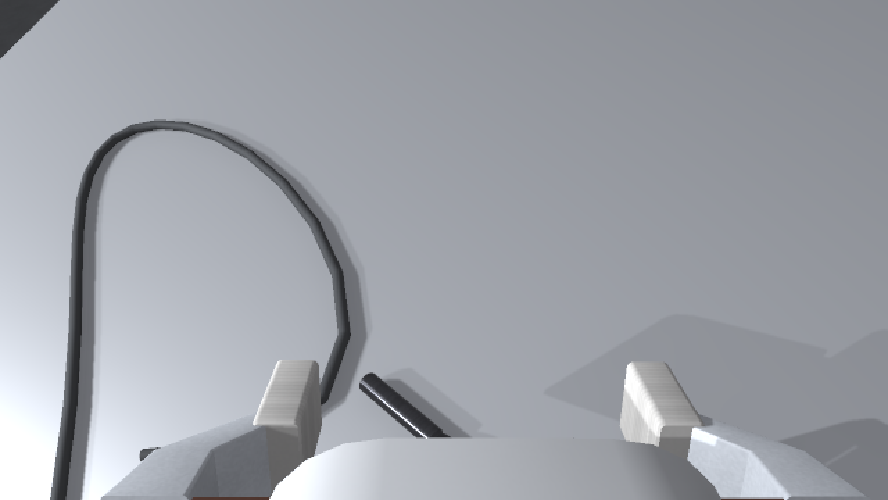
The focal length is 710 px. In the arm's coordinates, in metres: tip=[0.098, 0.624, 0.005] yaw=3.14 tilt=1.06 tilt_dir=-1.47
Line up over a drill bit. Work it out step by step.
Drill bit: at (398, 407)
Where the gripper would land if lowered vertically: (486, 447)
Offset right in the image ~ -0.022 m
Offset up in the image ~ 0.010 m
Image right, in the arm's axes = (cos(yaw), sin(yaw)) = (cos(3.14), sin(3.14)) = (-1.000, 0.002)
Image up, in the arm's axes = (-sin(yaw), cos(yaw)) = (-0.002, -1.000)
Move = offset right * image right + offset up * image up = -0.022 * (-1.000, 0.002) + 0.010 * (-0.002, -1.000) = (0.022, -0.010) m
Target = tip + move = (0.098, 0.624) + (0.022, -0.010) = (0.120, 0.614) m
Length of the move = sqrt(0.022**2 + (-0.010)**2) = 0.024 m
Already lined up (within 0.02 m)? 0.024 >= 0.02, so no
